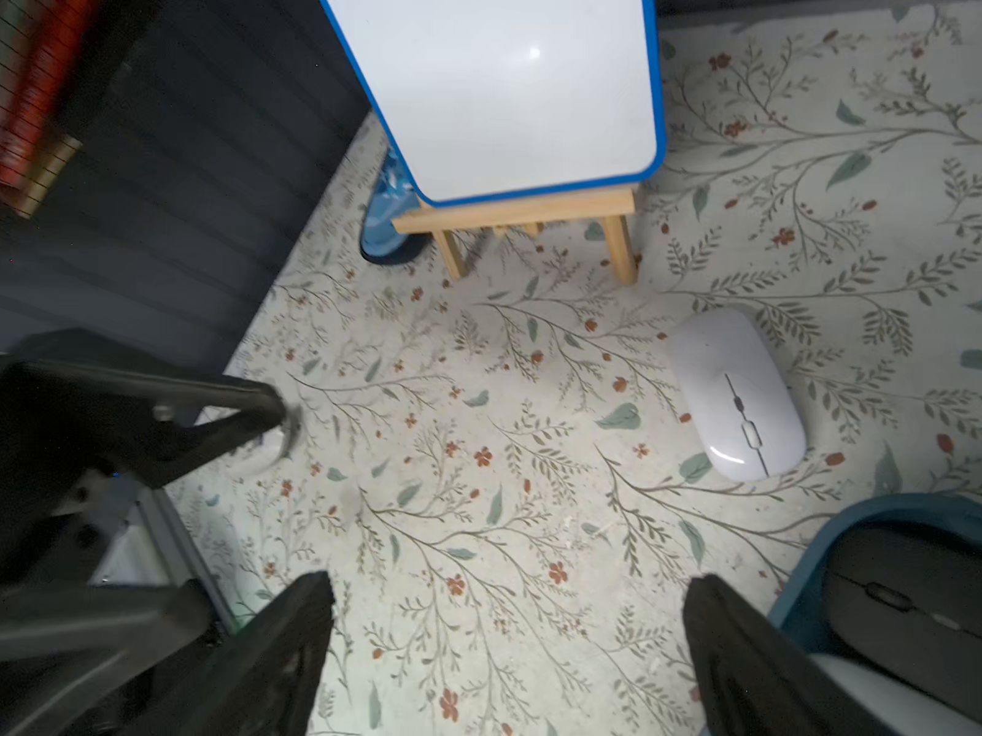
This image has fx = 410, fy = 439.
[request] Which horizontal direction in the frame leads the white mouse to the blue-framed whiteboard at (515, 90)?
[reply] Left
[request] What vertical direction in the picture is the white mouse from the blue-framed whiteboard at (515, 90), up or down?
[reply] Down
